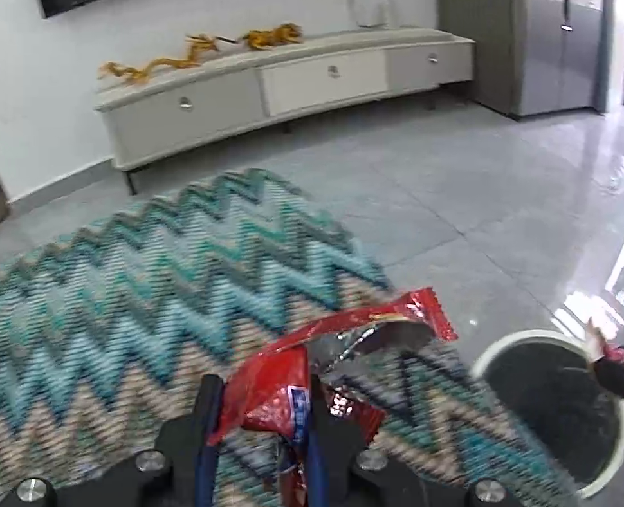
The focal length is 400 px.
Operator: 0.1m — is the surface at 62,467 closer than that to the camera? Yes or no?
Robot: no
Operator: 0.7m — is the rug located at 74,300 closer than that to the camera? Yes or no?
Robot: yes
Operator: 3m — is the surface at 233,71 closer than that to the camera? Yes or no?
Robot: yes
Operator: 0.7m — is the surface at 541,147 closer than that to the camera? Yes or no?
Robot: no
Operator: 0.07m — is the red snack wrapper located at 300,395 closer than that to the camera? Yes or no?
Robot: no
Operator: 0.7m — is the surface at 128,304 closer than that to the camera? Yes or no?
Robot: yes
